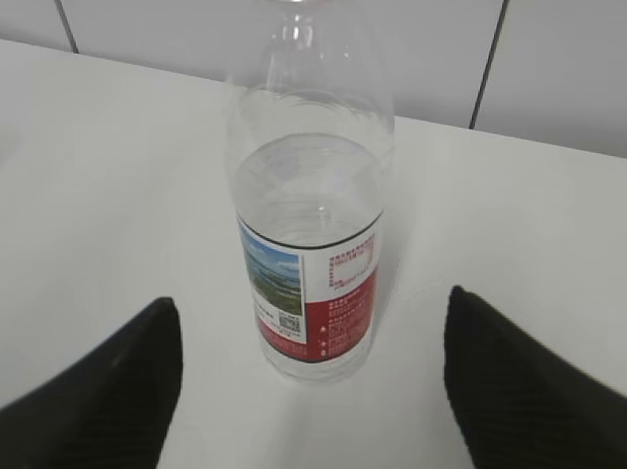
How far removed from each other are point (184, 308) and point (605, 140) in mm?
361

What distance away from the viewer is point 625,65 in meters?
0.368

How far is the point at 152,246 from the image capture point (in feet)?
1.126

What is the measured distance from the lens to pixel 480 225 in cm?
34.7

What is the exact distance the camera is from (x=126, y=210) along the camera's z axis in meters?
0.367

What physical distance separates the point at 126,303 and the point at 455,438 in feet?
0.675

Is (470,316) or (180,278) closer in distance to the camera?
(470,316)

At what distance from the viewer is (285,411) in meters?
0.267

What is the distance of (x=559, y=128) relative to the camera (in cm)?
41.6

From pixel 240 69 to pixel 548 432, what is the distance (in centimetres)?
45.5

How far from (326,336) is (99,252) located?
19.0 cm

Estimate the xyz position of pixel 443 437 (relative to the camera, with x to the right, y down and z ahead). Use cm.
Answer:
(6.6, 10.2, 25.6)

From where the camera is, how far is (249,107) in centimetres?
44.6

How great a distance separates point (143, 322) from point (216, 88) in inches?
15.90

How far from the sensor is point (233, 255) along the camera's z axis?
33.6cm

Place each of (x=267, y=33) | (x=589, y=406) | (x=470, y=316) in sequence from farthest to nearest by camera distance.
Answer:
(x=267, y=33) → (x=470, y=316) → (x=589, y=406)

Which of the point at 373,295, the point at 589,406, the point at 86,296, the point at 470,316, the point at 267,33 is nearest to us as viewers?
the point at 589,406

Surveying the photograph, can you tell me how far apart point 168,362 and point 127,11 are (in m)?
0.460

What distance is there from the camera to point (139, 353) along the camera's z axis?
0.305ft

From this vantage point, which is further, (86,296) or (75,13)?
(75,13)

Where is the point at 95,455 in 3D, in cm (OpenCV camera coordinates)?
(-3.2, 3.2, 7.5)

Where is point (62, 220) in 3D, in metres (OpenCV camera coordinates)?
(-0.180, -0.010, 0.362)

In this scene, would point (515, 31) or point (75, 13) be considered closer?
point (515, 31)
